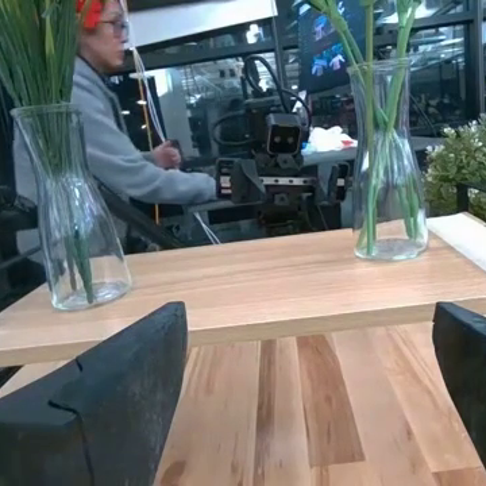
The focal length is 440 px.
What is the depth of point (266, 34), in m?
3.365
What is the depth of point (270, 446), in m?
0.366
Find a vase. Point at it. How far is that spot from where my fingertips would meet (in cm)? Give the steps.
Where the fingertips would meet: at (318, 318), depth ≈ 10.9 cm
Vase: at (389, 201), depth ≈ 32.6 cm
Forward = object depth - fingertip depth = 32.6 - 10.9 = 21.7 cm
Right of the fingertips ≈ 7.4 cm
Down from the fingertips ≈ -5.0 cm
Straight-line distance = √(forward² + right² + down²) = √(21.7² + 7.4² + (-5.0)²) = 23.5 cm
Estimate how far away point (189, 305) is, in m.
0.294
